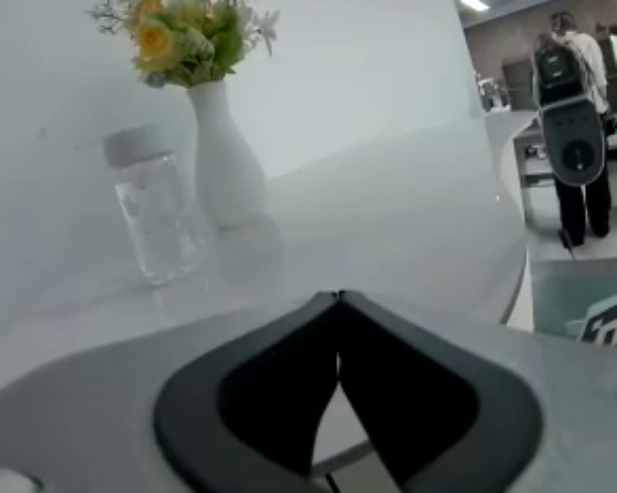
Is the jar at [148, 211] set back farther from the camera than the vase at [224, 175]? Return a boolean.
False
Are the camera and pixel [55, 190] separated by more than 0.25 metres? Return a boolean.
True
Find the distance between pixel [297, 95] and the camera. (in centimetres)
84.0
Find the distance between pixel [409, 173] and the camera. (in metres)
0.477
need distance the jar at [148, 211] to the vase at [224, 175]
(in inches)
6.3
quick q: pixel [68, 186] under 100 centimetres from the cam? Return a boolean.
True
